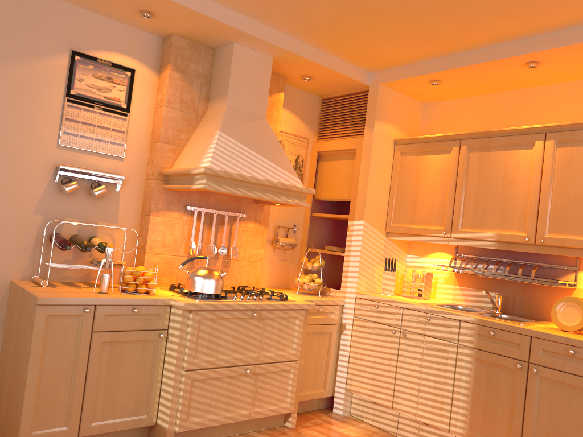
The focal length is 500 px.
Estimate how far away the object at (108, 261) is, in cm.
290.1
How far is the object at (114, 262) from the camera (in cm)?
319.0
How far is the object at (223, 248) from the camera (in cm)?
371.7
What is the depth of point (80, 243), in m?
3.046
